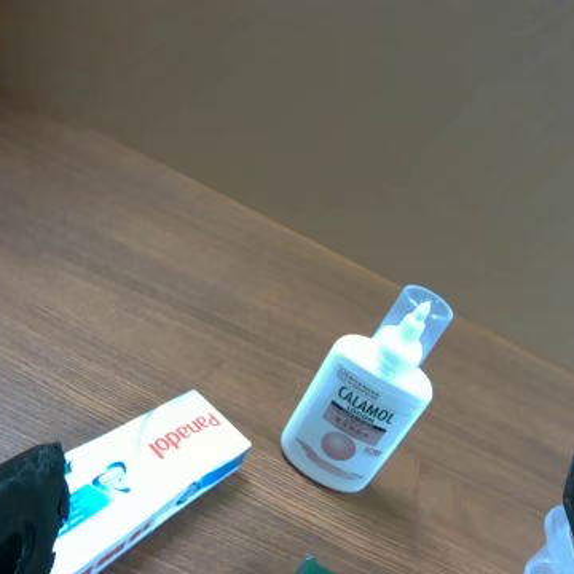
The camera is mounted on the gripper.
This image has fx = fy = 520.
> the bottle near (367,397), width
Tell me briefly.
Close to 6.2 cm.
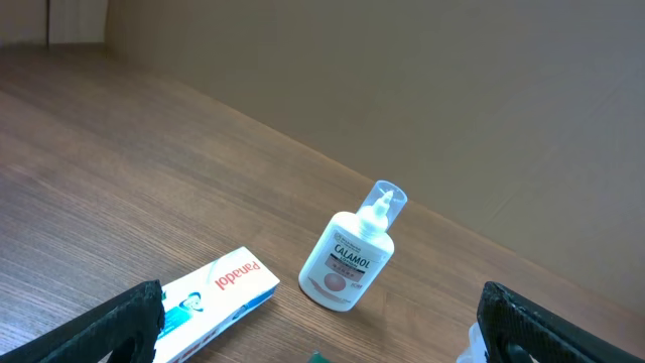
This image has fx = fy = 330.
> the white label, width
Tell me briefly.
Close to 5.2 cm.
